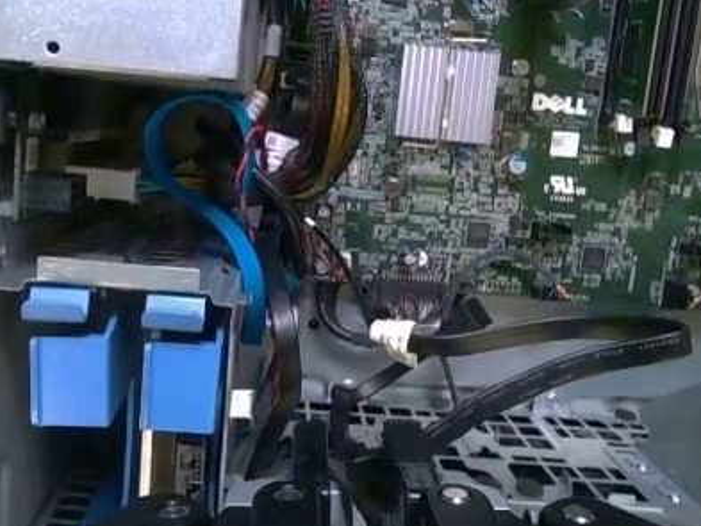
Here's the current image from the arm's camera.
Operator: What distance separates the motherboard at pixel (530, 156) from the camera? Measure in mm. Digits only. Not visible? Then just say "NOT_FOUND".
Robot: 331
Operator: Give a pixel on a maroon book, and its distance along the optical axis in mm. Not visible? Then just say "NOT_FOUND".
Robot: NOT_FOUND
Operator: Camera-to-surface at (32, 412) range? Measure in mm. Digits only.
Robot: 190
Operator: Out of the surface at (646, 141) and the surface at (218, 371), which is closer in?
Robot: surface at (218, 371)
